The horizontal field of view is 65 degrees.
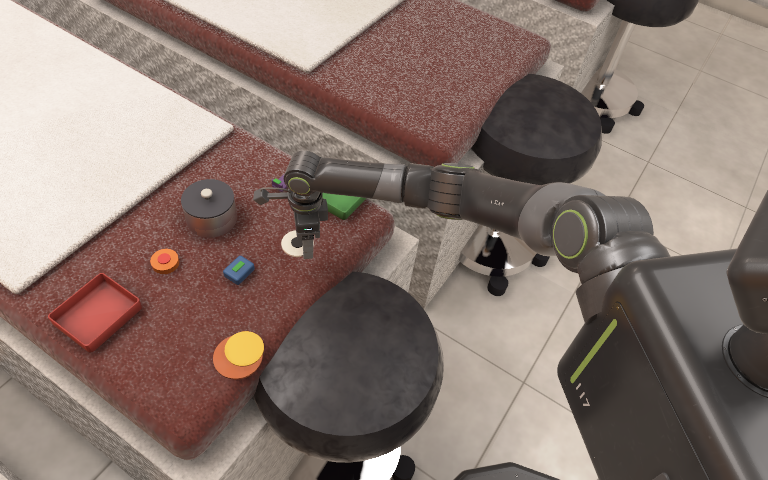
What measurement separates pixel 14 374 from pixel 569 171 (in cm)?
173.6

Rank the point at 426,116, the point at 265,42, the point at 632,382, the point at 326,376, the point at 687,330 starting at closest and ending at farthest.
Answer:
the point at 687,330
the point at 632,382
the point at 326,376
the point at 426,116
the point at 265,42

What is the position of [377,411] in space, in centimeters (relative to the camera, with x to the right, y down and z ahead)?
(-1.3, 34.9, 123.6)

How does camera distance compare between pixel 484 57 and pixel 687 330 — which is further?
pixel 484 57

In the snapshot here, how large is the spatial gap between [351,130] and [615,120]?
1.689m

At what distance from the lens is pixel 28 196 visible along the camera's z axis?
1.445 meters

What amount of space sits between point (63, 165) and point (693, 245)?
231.5 cm

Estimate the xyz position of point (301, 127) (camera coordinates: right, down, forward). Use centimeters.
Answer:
(-26.1, -35.5, 191.9)

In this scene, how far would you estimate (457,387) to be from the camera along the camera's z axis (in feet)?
6.660

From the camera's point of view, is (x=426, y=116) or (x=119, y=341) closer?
(x=119, y=341)

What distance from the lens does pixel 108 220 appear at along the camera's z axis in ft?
4.679

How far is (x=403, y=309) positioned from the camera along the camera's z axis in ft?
4.554

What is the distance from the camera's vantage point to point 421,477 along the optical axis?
183.8 centimetres

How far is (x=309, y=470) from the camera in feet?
5.618

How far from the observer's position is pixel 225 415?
121.5cm

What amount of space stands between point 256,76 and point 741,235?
2.083 metres

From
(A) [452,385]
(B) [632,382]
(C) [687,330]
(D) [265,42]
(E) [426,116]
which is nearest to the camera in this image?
(C) [687,330]

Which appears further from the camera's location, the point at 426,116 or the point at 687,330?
the point at 426,116

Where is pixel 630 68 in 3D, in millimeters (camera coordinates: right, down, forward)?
(1321, -919, 3255)

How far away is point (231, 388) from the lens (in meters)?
1.223

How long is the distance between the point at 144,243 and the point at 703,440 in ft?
4.012

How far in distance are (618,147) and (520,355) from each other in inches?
50.07

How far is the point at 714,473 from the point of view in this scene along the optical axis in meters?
0.545
